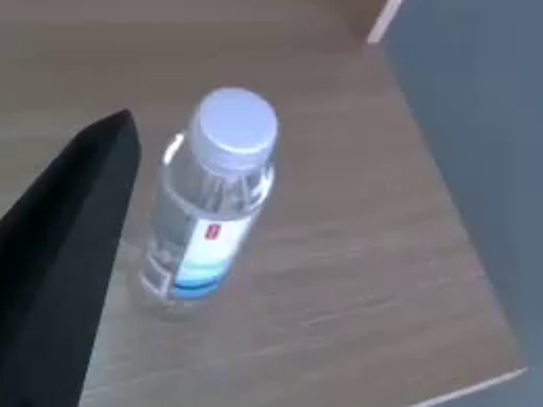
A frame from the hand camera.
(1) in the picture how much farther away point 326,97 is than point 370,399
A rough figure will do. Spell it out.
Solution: twelve centimetres
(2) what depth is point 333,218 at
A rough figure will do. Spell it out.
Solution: fifty-five centimetres
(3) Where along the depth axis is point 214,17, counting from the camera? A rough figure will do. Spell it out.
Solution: sixty-one centimetres
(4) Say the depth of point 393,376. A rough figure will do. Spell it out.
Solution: fifty centimetres
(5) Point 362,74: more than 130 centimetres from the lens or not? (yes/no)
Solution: no
